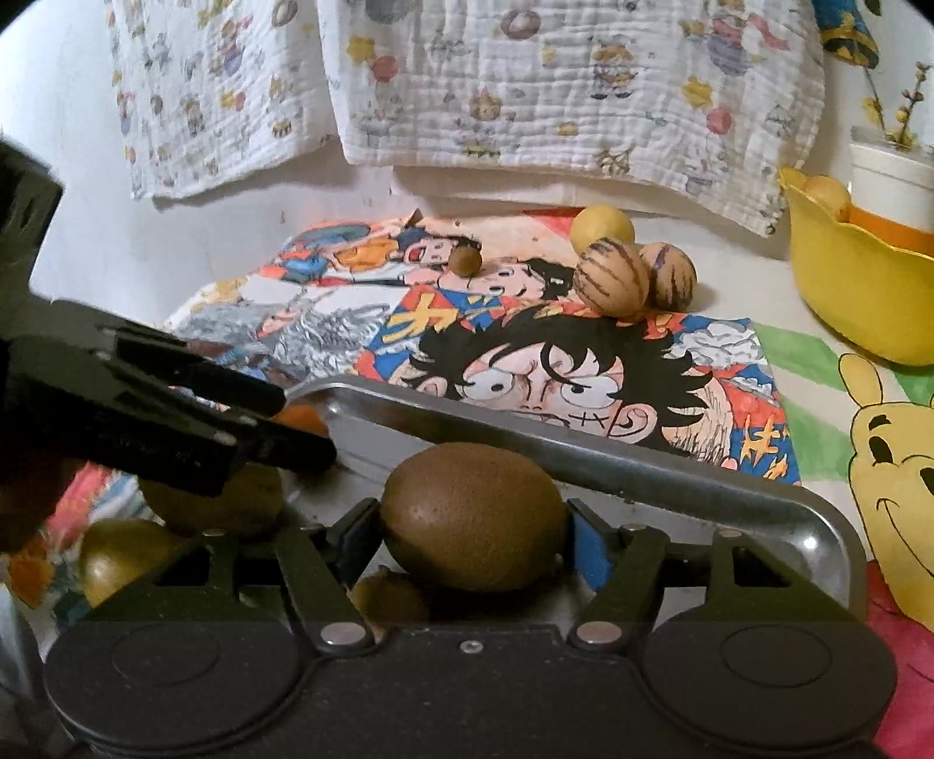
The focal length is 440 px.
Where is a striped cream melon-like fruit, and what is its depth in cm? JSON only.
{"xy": [611, 275], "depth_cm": 26.0}
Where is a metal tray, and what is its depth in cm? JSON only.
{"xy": [377, 422], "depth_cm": 23.3}
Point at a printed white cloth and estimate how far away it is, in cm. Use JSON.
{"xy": [219, 85], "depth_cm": 38.9}
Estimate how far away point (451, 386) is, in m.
0.253
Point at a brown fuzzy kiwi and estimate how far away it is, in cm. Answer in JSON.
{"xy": [471, 517], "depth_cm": 11.4}
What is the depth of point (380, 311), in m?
0.329
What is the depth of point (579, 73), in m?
0.292
